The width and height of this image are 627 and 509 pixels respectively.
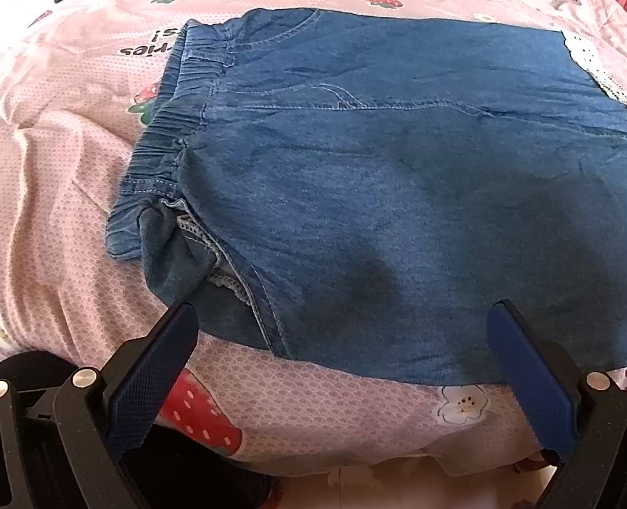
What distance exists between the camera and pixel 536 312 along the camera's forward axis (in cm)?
16.2

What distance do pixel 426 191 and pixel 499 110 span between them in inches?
4.73

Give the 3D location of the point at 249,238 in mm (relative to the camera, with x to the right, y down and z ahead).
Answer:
(-29, -7, 160)

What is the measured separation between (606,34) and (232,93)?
0.684m

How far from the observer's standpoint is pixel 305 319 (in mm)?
153

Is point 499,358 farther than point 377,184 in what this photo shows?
No

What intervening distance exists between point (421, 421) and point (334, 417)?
1.77 inches

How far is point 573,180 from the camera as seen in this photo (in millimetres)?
197

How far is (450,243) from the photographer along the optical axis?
0.176m

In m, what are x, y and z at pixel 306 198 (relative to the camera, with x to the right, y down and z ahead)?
(-0.003, -0.028, 0.177)

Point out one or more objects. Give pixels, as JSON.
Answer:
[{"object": "pink strawberry-print bedsheet", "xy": [22, 187]}]

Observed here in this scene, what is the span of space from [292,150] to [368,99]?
78 millimetres

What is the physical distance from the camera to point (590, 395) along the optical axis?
2.28 inches

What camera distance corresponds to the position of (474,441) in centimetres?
16.7

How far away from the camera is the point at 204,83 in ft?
0.755

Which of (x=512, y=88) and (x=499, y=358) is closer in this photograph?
(x=499, y=358)

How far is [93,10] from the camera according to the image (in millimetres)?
373

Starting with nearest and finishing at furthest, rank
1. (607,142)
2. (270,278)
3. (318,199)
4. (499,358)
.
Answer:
(499,358)
(270,278)
(318,199)
(607,142)
